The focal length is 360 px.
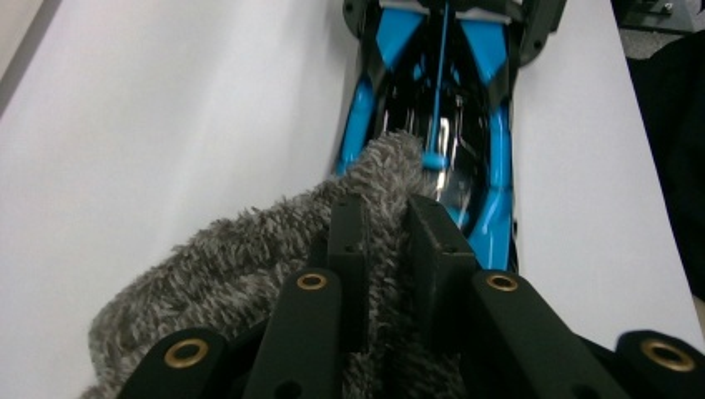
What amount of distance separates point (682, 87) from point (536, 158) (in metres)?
0.222

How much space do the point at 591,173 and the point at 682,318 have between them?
2.49 inches

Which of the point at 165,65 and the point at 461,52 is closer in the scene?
the point at 461,52

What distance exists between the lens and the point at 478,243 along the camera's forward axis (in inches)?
4.53

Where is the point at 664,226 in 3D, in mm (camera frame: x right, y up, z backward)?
(129, -11, -149)

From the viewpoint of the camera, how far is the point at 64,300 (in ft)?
0.433

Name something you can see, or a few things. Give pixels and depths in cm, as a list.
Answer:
- fuzzy cloth (268,256): 9.2 cm

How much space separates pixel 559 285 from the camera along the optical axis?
0.454ft

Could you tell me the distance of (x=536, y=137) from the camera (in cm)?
16.4

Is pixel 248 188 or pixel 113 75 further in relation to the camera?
pixel 113 75

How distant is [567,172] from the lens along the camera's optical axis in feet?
0.517

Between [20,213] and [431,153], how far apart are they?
0.533 ft

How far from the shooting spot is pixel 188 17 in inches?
7.38

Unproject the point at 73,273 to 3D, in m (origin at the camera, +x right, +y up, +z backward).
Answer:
(-0.106, -0.028, -0.136)

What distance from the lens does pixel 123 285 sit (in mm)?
134

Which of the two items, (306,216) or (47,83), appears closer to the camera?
(306,216)

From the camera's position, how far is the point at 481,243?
11.4 centimetres

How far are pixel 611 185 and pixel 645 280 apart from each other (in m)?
0.041
